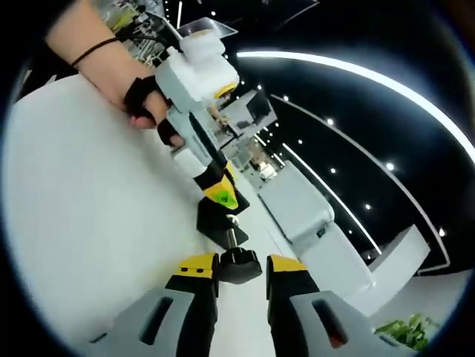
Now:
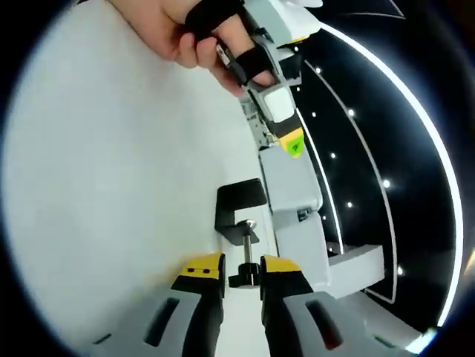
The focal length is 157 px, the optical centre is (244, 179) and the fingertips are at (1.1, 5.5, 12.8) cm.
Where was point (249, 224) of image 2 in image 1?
[230, 219]
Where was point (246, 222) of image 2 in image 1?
[226, 218]
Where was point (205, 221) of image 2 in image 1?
[188, 227]
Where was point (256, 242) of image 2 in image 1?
[246, 238]
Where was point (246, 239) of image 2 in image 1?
[229, 232]
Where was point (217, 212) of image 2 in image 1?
[198, 220]
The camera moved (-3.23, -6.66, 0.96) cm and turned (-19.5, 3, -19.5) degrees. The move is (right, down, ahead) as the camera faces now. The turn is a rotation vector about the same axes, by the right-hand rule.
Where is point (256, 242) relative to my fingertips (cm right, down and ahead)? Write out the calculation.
Same point in image 1: (246, 238)
Lens distortion: small
With the camera's turn undone = (246, 238) rotated by (19.5, -3, 19.5) degrees = (228, 179)
Parallax in y = 179 - 242 = -63 px
Pixels from centre = 179 - 179 = 0 px
Depth = (focal length × move down - pixels from centre × move ahead) / parallax = (157 × (-6.66) - 0 × 0.96) / (-63) = (-1045.62 - 0) / (-63) = -1045.62 / (-63) = 16.6 cm
Right of the camera ≈ 1.3 cm
Down from the camera ≈ 7.1 cm
Offset = (right, down, depth) - fingertips = (1.3, 7.1, 16.6) - (1.1, 5.5, 12.8) = (0.2, 1.6, 3.8) cm
Is that point where the fingertips would close? no
